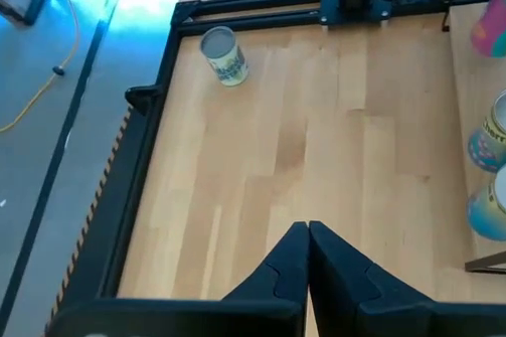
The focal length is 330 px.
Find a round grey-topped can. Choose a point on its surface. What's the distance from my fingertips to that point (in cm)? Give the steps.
Where the fingertips would meet: pixel (304, 234), depth ≈ 11.0 cm
Round grey-topped can: pixel (221, 50), depth ≈ 55.0 cm
Forward = object depth - fingertip depth = 55.0 - 11.0 = 44.0 cm
Right of the fingertips ≈ -9.9 cm
Down from the fingertips ≈ -23.5 cm
Straight-line distance = √(forward² + right² + down²) = √(44.0² + (-9.9)² + (-23.5)²) = 50.9 cm
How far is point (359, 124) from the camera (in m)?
0.531
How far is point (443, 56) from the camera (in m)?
0.537
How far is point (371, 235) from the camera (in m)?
0.465
